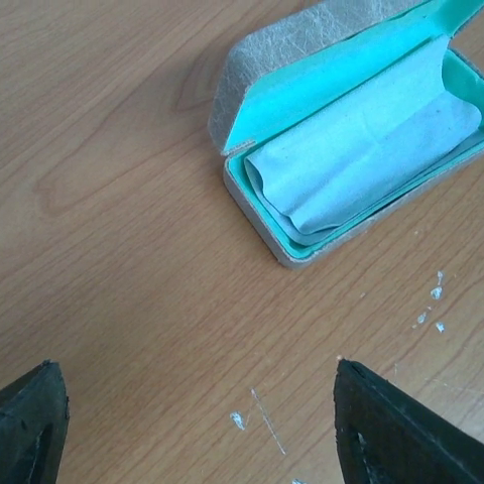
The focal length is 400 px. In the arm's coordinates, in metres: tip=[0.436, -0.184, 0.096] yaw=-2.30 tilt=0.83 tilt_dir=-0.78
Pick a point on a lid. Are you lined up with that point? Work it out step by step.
Lid: pixel (293, 66)
Spot straight below the gripper: (190, 397)
Gap right in the image ≈ 0.035 m
Gap up in the image ≈ 0.109 m
Image right, in the arm's axes = (cos(yaw), sin(yaw)) = (cos(-2.30), sin(-2.30)) = (-0.666, -0.746)
Image up, in the arm's axes = (-sin(yaw), cos(yaw)) = (0.746, -0.666)
Move = gap right * image right + gap up * image up = 0.035 * (-0.666, -0.746) + 0.109 * (0.746, -0.666) = (0.058, -0.099) m
Target = tip + move = (0.436, -0.184) + (0.058, -0.099) = (0.494, -0.283) m
Length of the move = sqrt(0.058^2 + (-0.099)^2) = 0.115 m
Lined up (within 0.02 m)? 0.115 >= 0.02, so no
